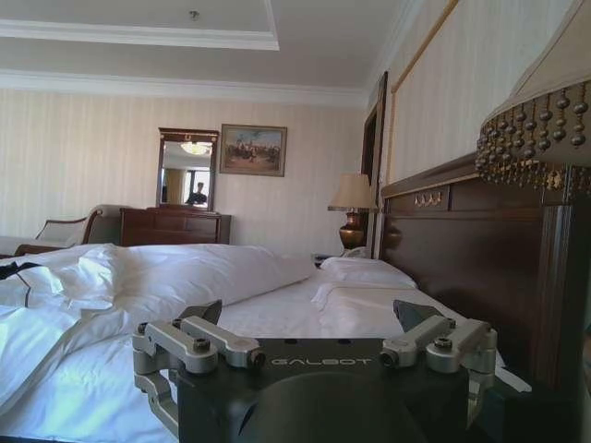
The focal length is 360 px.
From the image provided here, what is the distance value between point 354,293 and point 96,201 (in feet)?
13.607

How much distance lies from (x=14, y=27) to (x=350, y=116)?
11.358ft

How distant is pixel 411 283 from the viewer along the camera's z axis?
1652 millimetres

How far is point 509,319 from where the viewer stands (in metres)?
0.935

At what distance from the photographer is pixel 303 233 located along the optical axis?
4.303m

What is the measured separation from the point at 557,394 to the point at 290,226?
3782mm

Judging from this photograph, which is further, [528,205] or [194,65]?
[194,65]

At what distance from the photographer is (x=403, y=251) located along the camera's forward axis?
2.019 m

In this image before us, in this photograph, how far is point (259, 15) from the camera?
299.2 cm

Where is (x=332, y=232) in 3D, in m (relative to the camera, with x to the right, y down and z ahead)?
(0.493, 0.095, 4.277)

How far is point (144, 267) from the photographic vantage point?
1.242 metres

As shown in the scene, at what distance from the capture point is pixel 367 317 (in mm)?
952

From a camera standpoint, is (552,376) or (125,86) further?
(125,86)

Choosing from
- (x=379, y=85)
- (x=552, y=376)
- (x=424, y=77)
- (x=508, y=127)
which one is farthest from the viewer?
(x=379, y=85)

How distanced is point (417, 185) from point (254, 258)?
88.8cm

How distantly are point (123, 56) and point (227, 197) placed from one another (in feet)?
5.985

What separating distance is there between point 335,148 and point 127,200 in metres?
2.591

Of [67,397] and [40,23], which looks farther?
[40,23]

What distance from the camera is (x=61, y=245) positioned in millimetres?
3886

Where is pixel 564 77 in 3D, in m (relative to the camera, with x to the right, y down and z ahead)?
(0.194, -0.104, 0.255)

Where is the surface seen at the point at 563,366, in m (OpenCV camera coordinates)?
(0.548, 0.288, 0.721)

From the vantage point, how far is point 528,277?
0.868 metres

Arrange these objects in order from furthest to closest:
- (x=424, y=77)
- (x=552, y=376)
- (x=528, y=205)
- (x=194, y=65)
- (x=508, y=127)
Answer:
(x=194, y=65)
(x=424, y=77)
(x=528, y=205)
(x=552, y=376)
(x=508, y=127)
